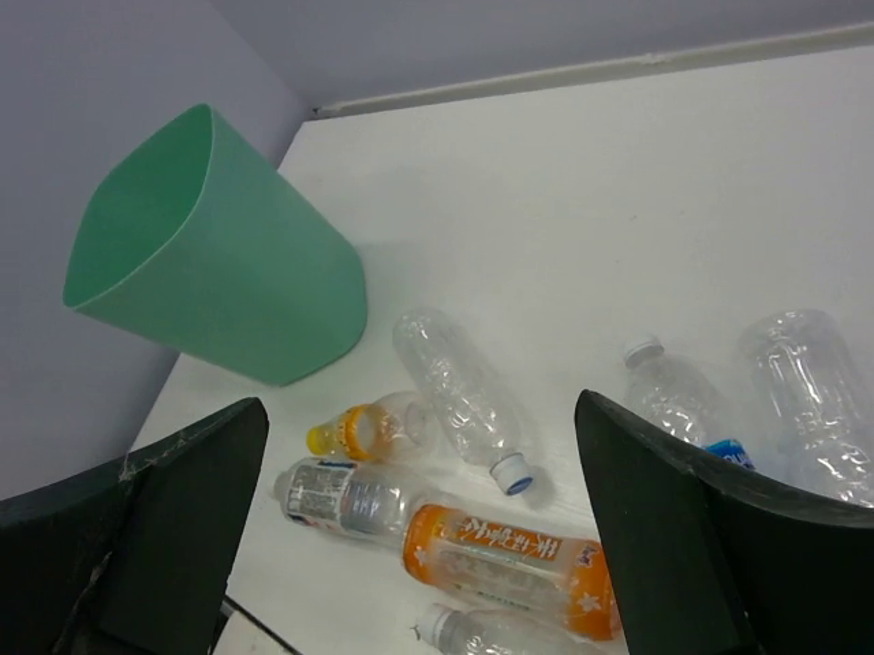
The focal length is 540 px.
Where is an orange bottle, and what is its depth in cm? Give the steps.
Location: (551, 576)
Edges: (505, 604), (529, 530)
Apparent size = √((529 - 505)² + (604 - 530)²) = 78 px
True size ≈ 5.5 cm
Distance from the camera = focal length · true size / apparent size = 540 · 5.5 / 78 = 38.1 cm
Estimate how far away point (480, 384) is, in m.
0.533
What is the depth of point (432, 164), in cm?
73.7
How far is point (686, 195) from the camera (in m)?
0.521
